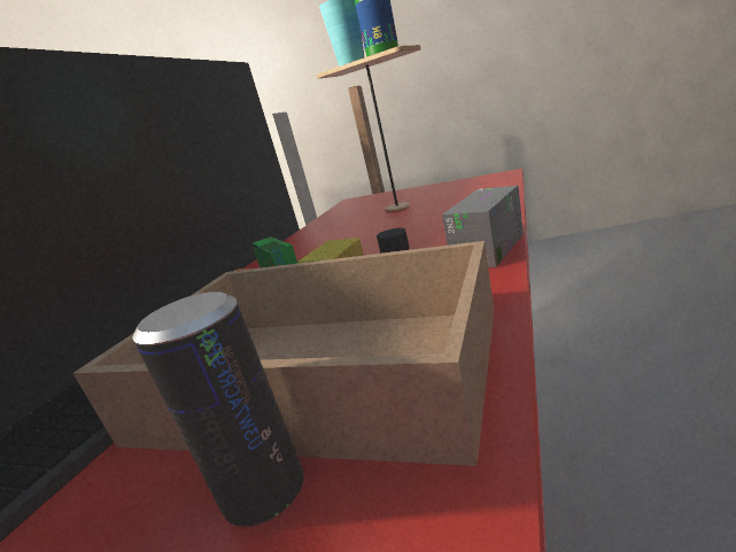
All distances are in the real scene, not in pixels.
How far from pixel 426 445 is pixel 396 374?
0.176 feet

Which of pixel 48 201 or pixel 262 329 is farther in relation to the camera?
pixel 48 201

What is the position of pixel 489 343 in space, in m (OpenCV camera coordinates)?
(0.107, 0.059, 0.365)

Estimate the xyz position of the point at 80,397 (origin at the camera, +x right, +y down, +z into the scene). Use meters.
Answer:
(-0.280, 0.119, 0.428)

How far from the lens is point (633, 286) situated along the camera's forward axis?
2109mm

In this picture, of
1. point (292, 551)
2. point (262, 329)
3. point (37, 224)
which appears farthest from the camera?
point (37, 224)

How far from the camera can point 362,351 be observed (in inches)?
16.01

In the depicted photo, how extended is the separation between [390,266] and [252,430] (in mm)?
236

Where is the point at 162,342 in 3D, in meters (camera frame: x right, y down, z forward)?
(-0.096, 0.031, 0.205)

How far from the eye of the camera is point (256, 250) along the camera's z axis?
0.60m

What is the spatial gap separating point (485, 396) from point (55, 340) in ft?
2.15

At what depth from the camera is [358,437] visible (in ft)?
0.90

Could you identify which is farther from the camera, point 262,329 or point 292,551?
point 262,329

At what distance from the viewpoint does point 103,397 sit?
1.117 ft

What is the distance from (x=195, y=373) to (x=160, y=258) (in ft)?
2.36

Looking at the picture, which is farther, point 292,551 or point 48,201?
point 48,201

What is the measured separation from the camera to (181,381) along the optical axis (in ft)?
0.70

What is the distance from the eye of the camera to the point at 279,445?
249mm

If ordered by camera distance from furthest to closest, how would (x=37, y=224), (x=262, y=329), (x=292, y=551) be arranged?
(x=37, y=224) > (x=262, y=329) > (x=292, y=551)

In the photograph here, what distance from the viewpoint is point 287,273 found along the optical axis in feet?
1.55

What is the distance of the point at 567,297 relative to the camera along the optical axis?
2.16 m

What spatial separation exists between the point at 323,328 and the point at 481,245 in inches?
7.72

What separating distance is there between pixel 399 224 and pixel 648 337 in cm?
143.7
